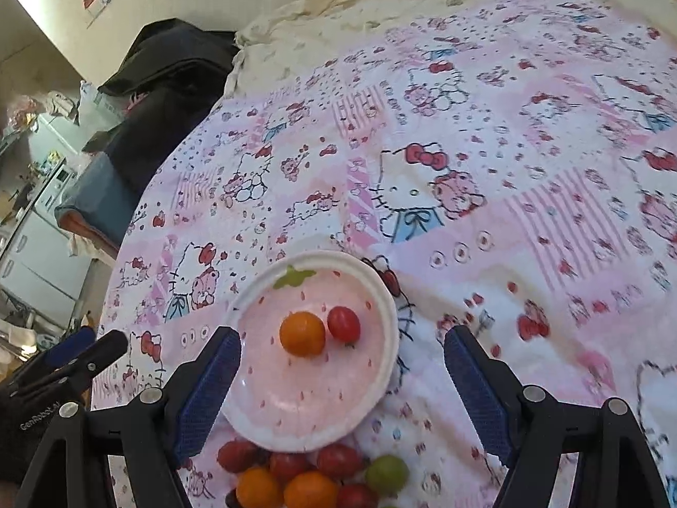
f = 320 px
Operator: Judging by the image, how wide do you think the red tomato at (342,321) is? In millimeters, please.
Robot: 29 mm
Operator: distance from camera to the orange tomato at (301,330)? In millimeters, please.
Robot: 269 mm
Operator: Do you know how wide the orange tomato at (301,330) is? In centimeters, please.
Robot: 4.1 cm
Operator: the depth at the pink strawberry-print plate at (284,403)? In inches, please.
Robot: 10.7 in
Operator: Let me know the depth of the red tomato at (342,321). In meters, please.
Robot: 0.273 m
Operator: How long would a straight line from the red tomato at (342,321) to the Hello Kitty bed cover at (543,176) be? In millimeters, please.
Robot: 229 mm
